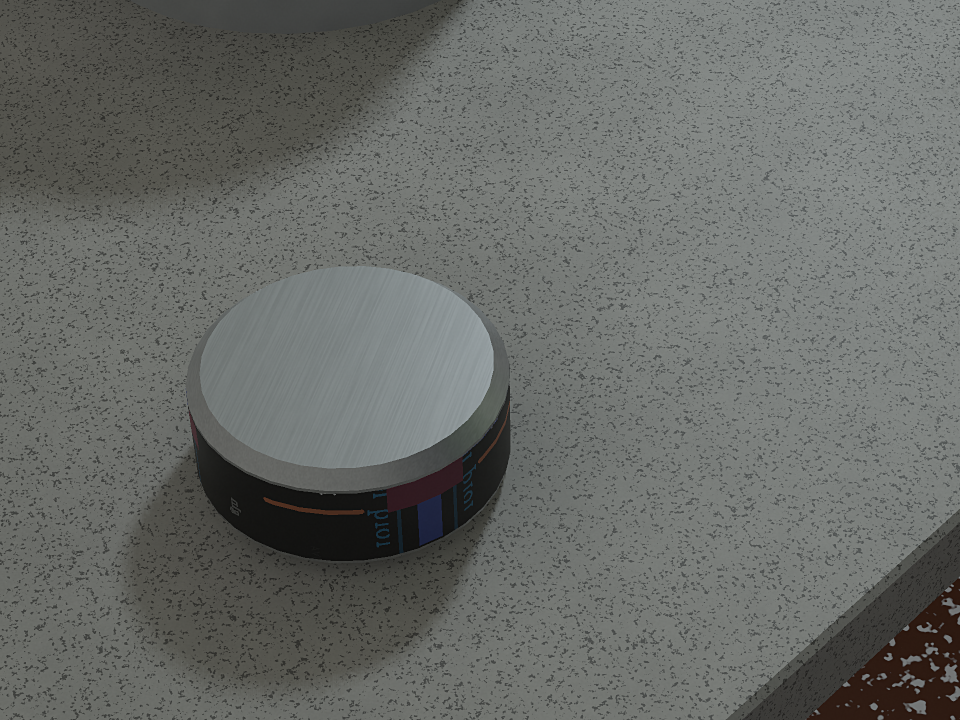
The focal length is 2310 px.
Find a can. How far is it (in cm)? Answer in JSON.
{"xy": [350, 414], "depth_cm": 59.0}
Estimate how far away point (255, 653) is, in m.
0.579
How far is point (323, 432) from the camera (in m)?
0.586
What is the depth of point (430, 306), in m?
0.620
